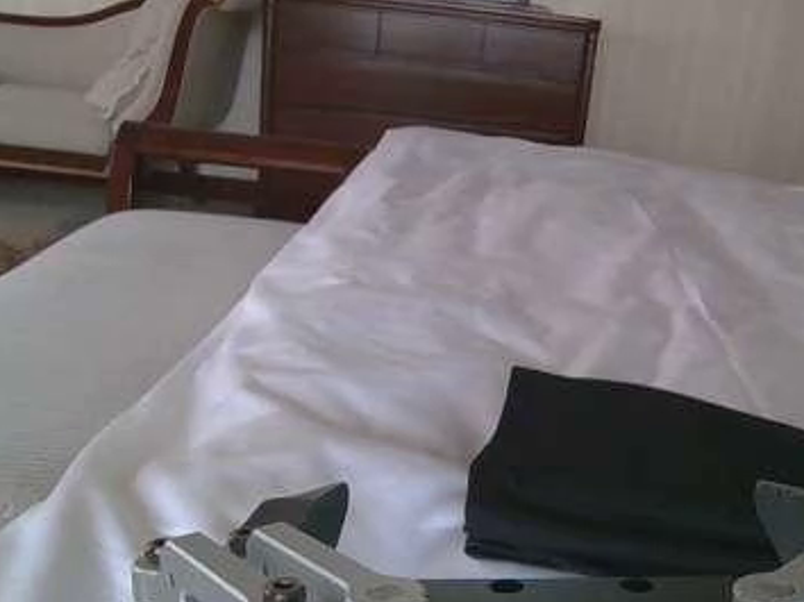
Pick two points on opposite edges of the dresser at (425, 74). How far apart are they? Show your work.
Physical span ≈ 113.9 cm
Opposite edges: (264, 56), (589, 93)
Span in the image = √((589 - 264)² + (93 - 56)²) = 327 px
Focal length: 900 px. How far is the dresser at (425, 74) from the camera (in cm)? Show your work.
Depth = focal length × physical span / span in the image = 900 × 113.9 / 327 = 313.5 cm
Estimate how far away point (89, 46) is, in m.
3.36
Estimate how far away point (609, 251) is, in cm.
99.1
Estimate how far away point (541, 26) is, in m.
3.11
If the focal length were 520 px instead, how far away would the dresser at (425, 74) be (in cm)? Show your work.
Depth = focal length × physical span / span in the image = 520 × 113.9 / 327 = 181.1 cm
